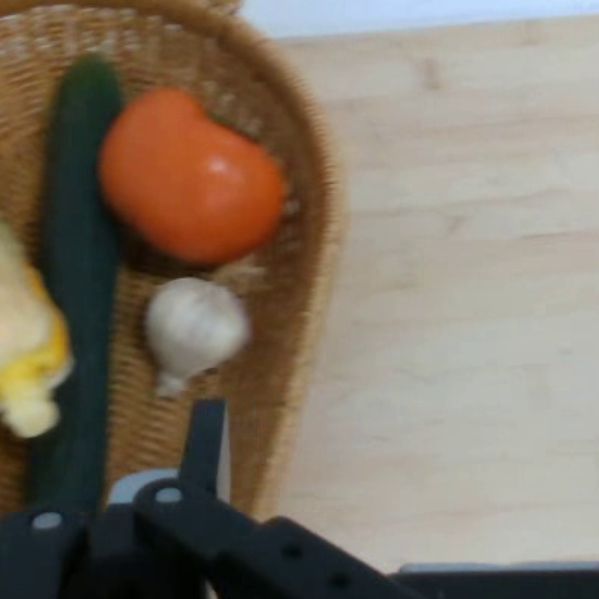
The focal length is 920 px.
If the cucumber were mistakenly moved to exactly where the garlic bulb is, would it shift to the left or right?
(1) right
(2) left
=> 1
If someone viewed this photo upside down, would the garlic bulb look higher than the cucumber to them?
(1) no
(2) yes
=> 2
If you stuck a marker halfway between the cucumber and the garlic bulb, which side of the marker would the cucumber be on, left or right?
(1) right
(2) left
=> 2
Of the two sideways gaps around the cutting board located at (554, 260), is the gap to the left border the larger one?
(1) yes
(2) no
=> 1
